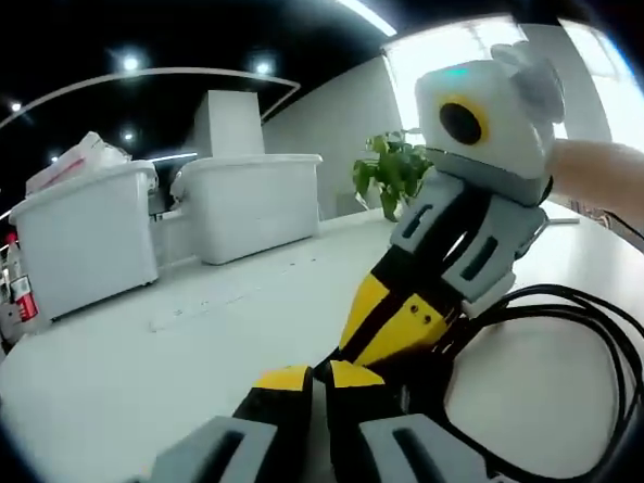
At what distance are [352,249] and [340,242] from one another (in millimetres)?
83

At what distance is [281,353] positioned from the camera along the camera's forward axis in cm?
14.7

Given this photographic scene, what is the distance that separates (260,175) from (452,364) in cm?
52.7

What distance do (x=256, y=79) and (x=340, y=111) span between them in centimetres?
127.6

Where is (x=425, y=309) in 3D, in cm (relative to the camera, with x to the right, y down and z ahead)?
(4.9, 3.2, 9.7)

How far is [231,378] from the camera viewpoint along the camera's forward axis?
0.398ft

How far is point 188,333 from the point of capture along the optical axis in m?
0.186

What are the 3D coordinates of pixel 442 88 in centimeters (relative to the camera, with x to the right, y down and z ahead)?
(5.4, -7.0, 7.6)

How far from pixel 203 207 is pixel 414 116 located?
238.0 centimetres

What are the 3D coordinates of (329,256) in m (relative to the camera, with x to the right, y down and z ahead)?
(0.014, 0.027, 0.408)

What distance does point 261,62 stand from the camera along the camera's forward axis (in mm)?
2213

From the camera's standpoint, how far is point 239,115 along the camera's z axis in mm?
2542

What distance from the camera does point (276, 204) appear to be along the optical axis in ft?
1.863

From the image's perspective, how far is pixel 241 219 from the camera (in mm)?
505

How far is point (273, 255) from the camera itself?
0.502m

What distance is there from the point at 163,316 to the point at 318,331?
0.214 metres

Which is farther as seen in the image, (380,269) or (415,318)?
(380,269)

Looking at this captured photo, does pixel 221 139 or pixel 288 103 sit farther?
pixel 288 103

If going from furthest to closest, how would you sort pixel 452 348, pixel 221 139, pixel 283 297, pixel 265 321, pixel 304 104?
pixel 304 104 → pixel 221 139 → pixel 283 297 → pixel 265 321 → pixel 452 348

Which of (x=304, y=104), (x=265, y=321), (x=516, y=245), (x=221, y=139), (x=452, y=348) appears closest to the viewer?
(x=516, y=245)

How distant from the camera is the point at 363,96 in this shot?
239.2 centimetres

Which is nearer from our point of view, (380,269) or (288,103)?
(380,269)

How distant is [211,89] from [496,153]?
11.477ft
